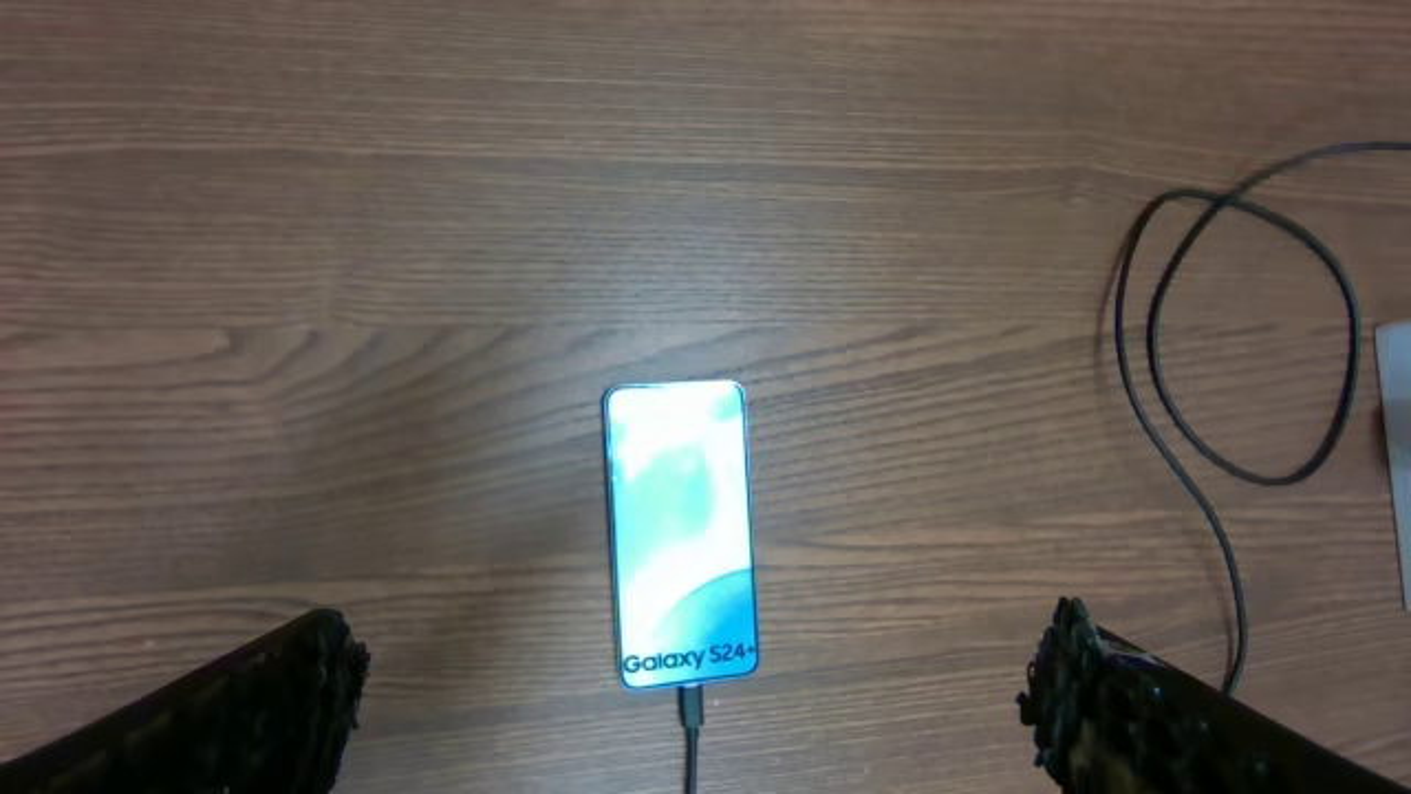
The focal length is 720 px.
Query: What's the camera depth reading for the phone? No need to be exact.
Result: approximately 38 cm
Query: In the real world, how wide is the phone? No need to be exact.
Result: approximately 7 cm
Query: Guess the length of the phone. No need to be exact.
Result: approximately 16 cm
